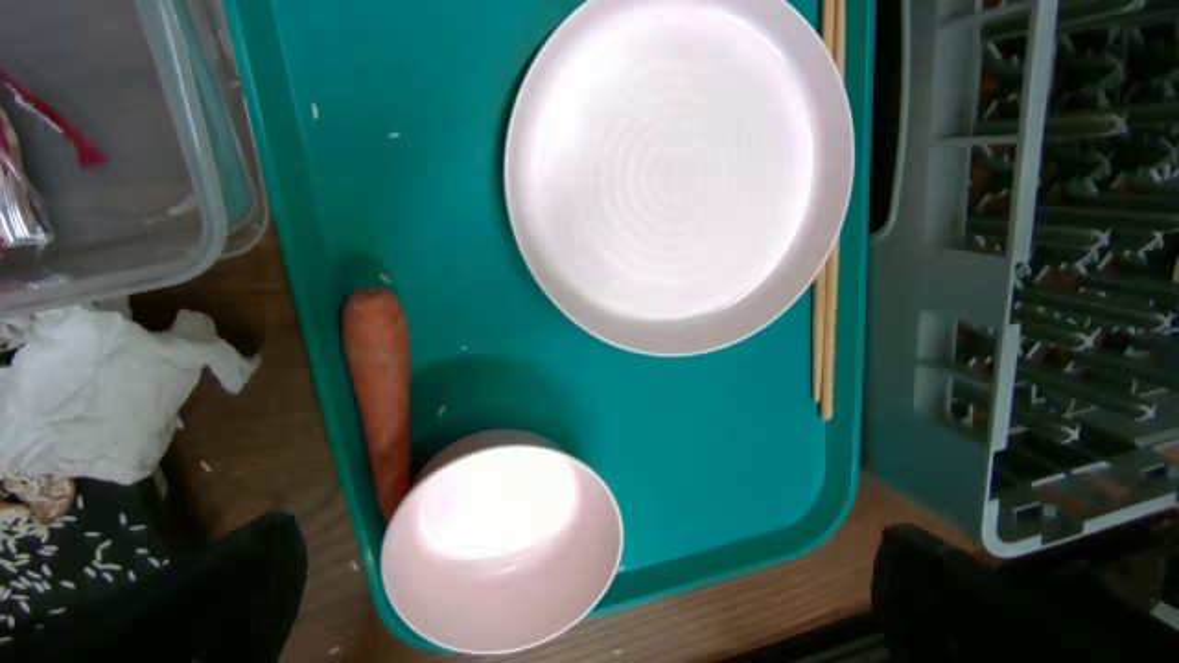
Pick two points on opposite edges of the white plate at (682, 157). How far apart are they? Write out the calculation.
Physical size ~ 18.6 cm
Edges: (505, 177), (852, 177)
Size in the image = 852 - 505 = 347 px
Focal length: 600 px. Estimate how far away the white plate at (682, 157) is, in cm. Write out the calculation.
Depth = focal length * physical size / size in the image = 600 * 18.6 / 347 = 32.2 cm
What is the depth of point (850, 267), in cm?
34.7
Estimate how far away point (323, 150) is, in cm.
26.9
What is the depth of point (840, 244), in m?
0.345
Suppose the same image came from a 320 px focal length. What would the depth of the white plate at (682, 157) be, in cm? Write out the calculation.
Depth = focal length * physical size / size in the image = 320 * 18.6 / 347 = 17.2 cm
